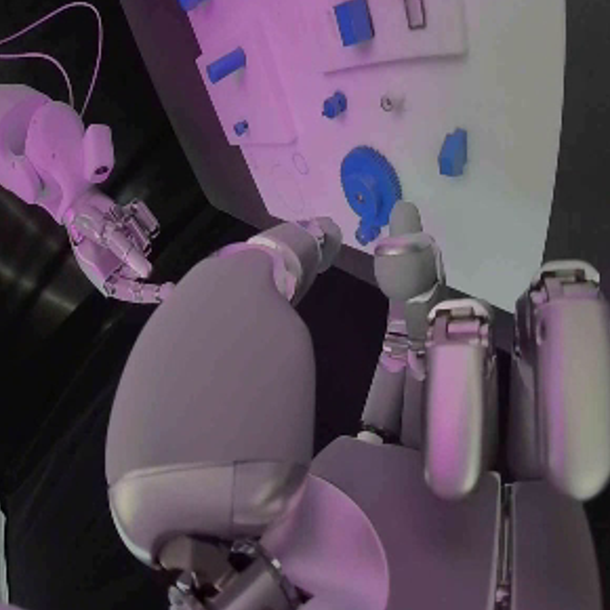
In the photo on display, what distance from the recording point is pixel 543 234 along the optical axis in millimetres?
143

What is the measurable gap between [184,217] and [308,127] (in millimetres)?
1244

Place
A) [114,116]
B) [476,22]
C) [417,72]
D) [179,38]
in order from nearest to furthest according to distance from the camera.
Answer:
[476,22] < [417,72] < [179,38] < [114,116]

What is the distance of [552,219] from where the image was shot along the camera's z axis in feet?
0.438

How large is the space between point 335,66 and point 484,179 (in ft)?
0.416

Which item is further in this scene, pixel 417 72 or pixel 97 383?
pixel 97 383

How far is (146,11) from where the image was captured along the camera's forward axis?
0.367 meters

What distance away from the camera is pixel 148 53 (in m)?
0.470

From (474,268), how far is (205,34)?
365 mm

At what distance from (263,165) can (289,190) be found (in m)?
0.051

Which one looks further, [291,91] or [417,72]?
[291,91]

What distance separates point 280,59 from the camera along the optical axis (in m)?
0.226

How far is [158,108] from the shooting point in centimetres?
91.6

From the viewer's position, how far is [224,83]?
0.296 m

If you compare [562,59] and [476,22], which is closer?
[562,59]

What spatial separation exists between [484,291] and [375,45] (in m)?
0.181

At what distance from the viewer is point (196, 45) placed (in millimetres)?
327

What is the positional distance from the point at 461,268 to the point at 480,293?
0.98 inches

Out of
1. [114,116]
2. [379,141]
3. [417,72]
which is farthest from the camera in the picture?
[114,116]

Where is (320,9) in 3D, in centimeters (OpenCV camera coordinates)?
(0.5, -16.5, 15.8)

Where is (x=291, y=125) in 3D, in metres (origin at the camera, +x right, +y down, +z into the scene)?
(-0.017, -0.148, 0.273)

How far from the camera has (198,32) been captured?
285 mm

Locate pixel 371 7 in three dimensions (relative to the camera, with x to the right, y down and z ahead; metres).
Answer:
(0.035, -0.143, 0.131)
